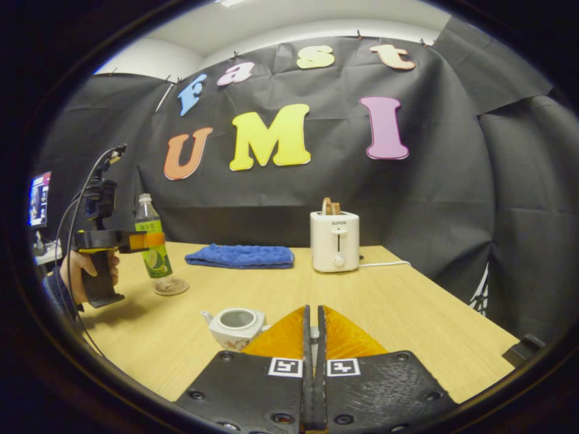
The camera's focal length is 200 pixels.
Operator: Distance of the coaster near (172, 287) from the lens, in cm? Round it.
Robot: The distance between the lens and the coaster near (172, 287) is 36cm.
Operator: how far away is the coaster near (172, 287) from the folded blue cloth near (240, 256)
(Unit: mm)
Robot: The folded blue cloth near (240, 256) and the coaster near (172, 287) are 258mm apart.
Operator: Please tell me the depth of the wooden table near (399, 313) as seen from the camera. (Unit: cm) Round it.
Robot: The wooden table near (399, 313) has a depth from the camera of 25cm.
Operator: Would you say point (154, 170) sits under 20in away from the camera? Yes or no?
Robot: no
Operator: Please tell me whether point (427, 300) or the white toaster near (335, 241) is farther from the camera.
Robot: Comparing the white toaster near (335, 241) and point (427, 300), the more distant object is the white toaster near (335, 241).
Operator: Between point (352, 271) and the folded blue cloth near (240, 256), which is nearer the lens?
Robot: Between the folded blue cloth near (240, 256) and point (352, 271), the one that comes first in depth is point (352, 271).
